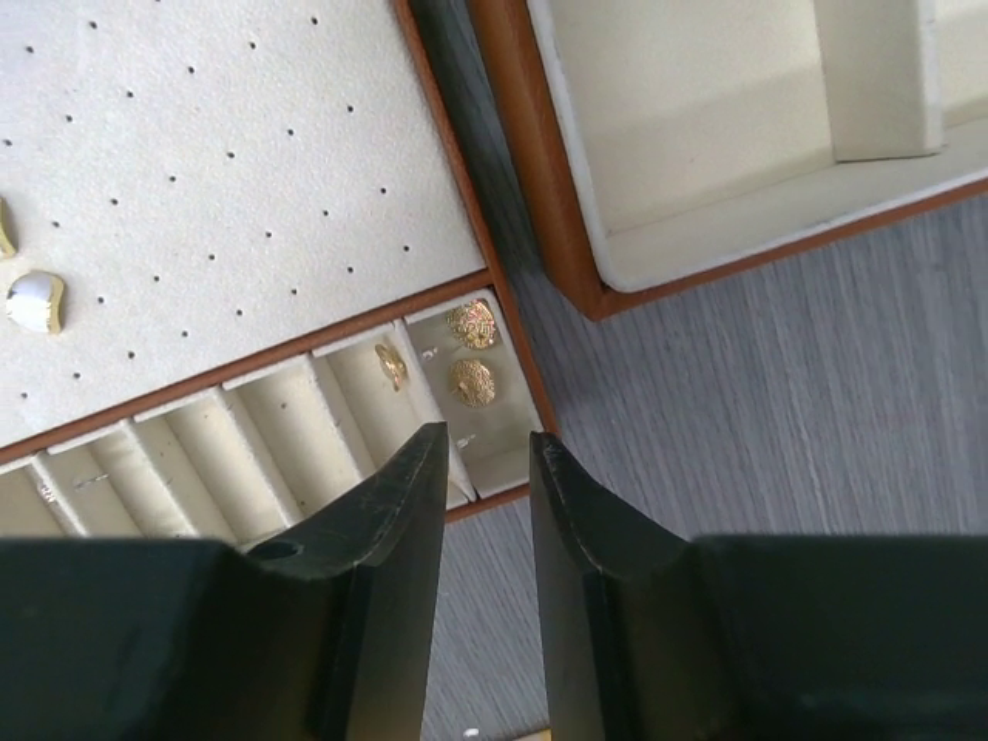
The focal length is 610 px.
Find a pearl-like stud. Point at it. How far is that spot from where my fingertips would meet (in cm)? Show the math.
Where the fingertips would meet: pixel (485, 443), depth ≈ 14.9 cm
Pearl-like stud: pixel (34, 301), depth ≈ 13.6 cm
Ahead = object depth - fingertip depth = 13.6 - 14.9 = -1.3 cm
Right of the fingertips ≈ -10.2 cm
Down from the fingertips ≈ -3.3 cm
Straight-line distance = √(ahead² + right² + down²) = √((-1.3)² + (-10.2)² + (-3.3)²) = 10.8 cm
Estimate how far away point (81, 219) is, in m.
0.14
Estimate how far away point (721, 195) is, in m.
0.16
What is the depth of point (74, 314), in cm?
14.2
